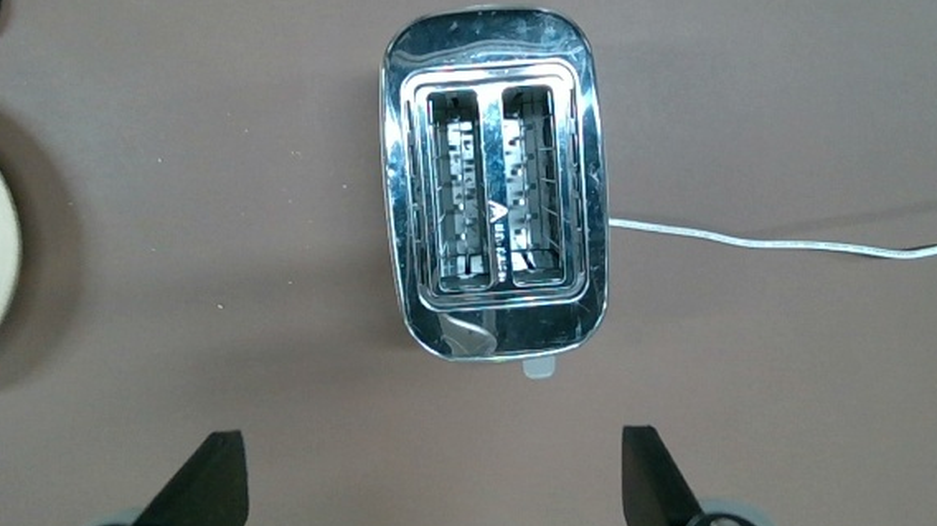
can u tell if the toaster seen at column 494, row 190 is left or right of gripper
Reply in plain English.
For the toaster seen at column 494, row 190, it's right.

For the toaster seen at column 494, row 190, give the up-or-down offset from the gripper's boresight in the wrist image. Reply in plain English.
Go 3.8 centimetres up.

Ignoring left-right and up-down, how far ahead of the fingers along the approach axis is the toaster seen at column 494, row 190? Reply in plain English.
Estimated 28.6 centimetres.

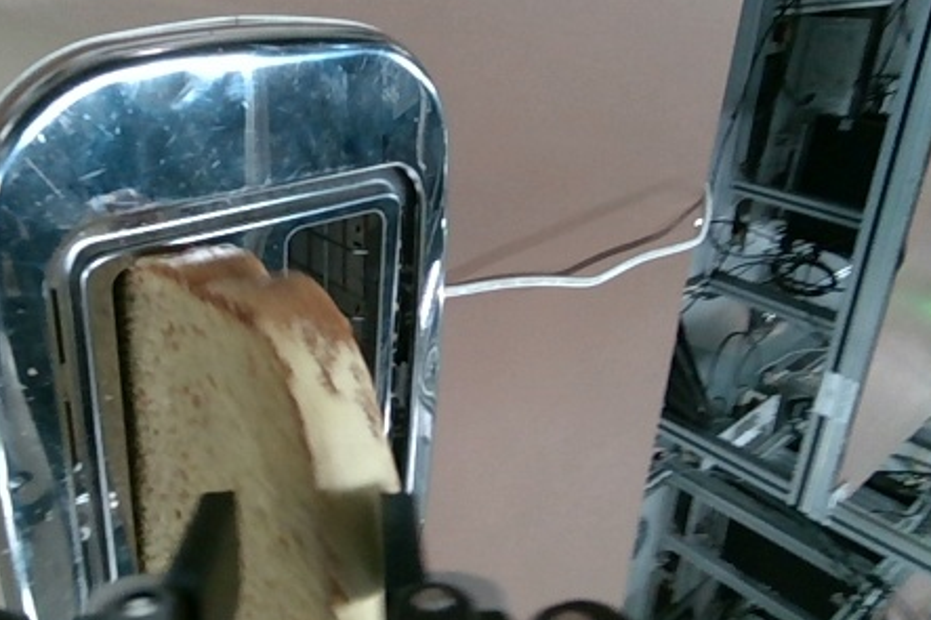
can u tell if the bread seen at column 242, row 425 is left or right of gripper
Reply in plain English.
For the bread seen at column 242, row 425, it's left.

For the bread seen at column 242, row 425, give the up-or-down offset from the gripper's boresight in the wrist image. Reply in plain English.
Go 1.7 centimetres up.

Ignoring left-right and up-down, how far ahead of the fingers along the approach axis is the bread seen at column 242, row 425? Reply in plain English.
Estimated 1.7 centimetres.

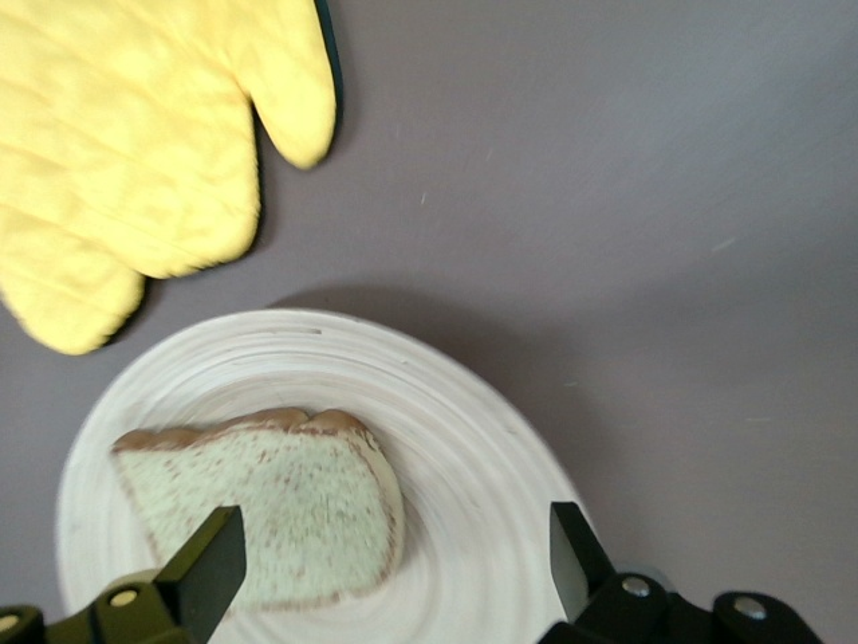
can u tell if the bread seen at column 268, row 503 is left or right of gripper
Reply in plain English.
For the bread seen at column 268, row 503, it's left.

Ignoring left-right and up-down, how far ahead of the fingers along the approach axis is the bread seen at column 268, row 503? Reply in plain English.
Estimated 9.6 centimetres.

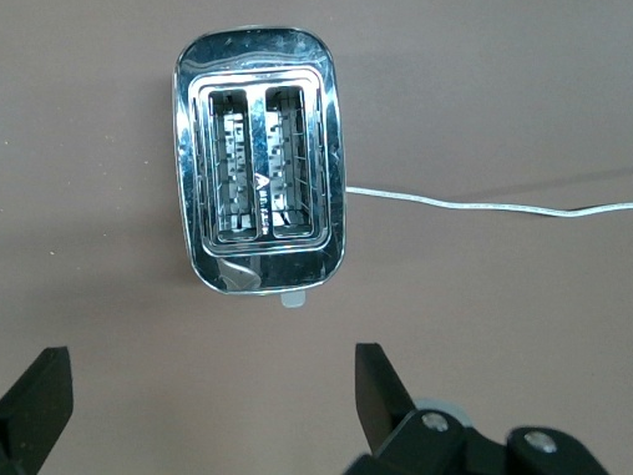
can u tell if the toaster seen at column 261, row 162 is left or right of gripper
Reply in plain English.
For the toaster seen at column 261, row 162, it's right.

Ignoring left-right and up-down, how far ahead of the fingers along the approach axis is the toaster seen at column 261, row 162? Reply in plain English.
Estimated 28.6 centimetres.

